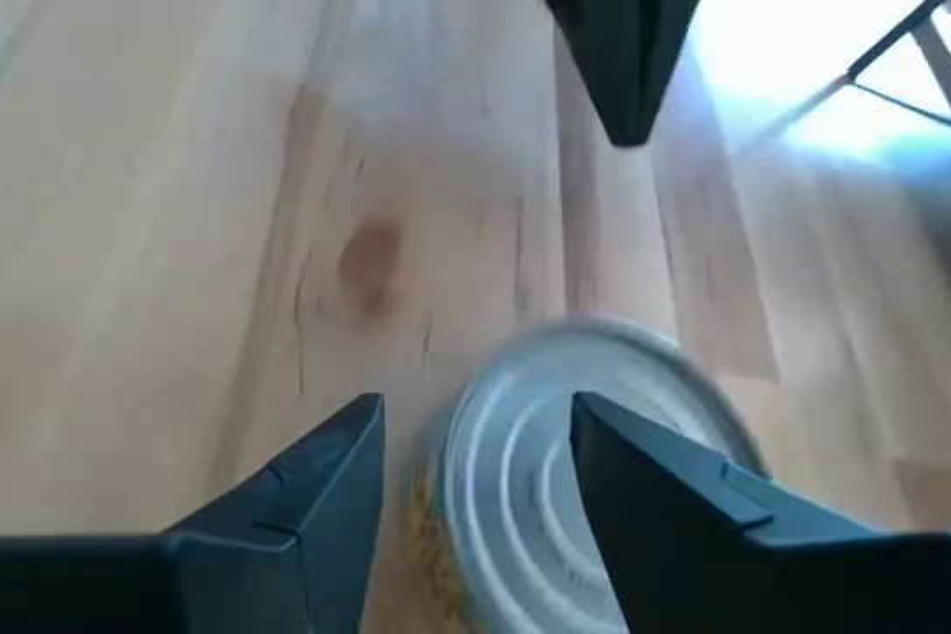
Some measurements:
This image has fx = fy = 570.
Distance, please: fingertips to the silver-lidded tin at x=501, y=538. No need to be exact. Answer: 2 in.
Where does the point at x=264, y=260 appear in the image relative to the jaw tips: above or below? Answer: Above.
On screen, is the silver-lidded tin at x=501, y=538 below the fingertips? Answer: Yes.
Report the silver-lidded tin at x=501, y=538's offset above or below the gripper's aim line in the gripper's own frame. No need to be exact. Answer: 2 in down.
